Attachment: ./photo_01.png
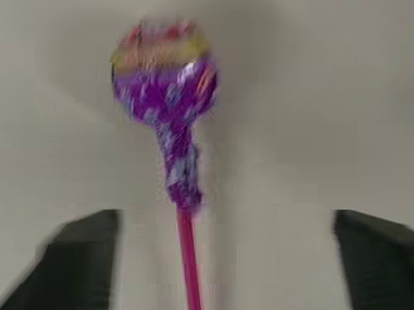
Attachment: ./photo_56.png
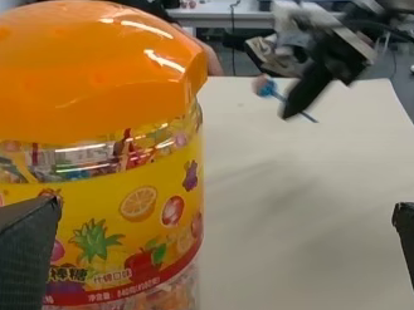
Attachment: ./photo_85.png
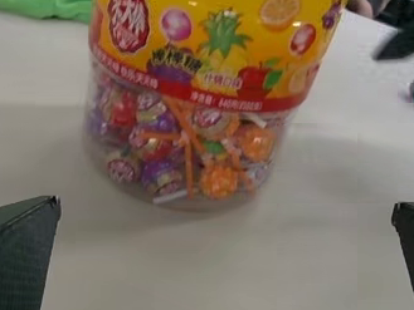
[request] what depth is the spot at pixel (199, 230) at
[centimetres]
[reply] 28.5 cm
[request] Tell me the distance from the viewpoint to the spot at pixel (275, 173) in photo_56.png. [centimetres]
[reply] 51.9 cm
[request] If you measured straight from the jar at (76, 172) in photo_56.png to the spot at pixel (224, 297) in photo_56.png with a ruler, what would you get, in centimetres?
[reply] 18.2 cm
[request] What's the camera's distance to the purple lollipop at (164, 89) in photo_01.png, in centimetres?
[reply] 10.7 cm
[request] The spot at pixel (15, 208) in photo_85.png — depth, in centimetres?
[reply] 8.9 cm
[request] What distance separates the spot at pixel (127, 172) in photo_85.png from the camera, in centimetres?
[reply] 30.2 cm
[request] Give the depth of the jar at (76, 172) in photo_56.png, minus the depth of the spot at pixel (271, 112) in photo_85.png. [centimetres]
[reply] -4.4 cm
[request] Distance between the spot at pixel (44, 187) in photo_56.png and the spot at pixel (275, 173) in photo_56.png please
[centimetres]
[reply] 33.4 cm
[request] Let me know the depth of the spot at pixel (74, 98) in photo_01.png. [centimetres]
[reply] 12.0 cm
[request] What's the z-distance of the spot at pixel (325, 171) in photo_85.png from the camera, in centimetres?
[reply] 37.3 cm
